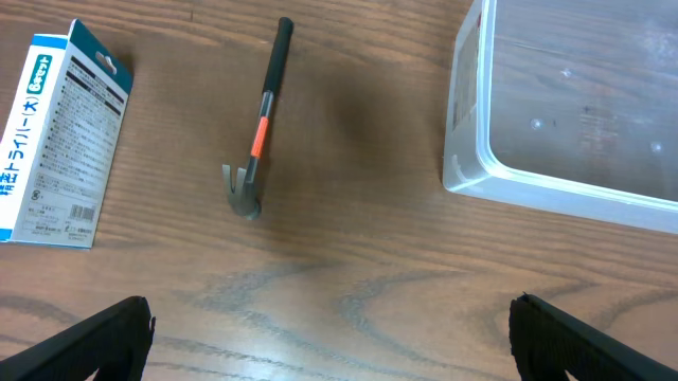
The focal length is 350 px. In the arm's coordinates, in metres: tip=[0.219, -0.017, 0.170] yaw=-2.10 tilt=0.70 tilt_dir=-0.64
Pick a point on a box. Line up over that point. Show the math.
Box: at (61, 130)
Spot straight below the gripper: (318, 288)
Gap right in the picture: about -0.171 m
Gap up in the picture: about 0.100 m
Picture right, in the arm's axes = (cos(yaw), sin(yaw)) = (cos(-2.10), sin(-2.10)) = (-0.505, -0.863)
Picture up, in the arm's axes = (-sin(yaw), cos(yaw)) = (0.863, -0.505)
Move = gap right * picture right + gap up * picture up = -0.171 * (-0.505, -0.863) + 0.100 * (0.863, -0.505) = (0.173, 0.097) m
New position = tip + move = (0.219, -0.017) + (0.173, 0.097) = (0.392, 0.080) m
Distance to move = sqrt(0.173^2 + 0.097^2) = 0.198 m
Already lined up (within 0.02 m)? 0.198 >= 0.02, so no
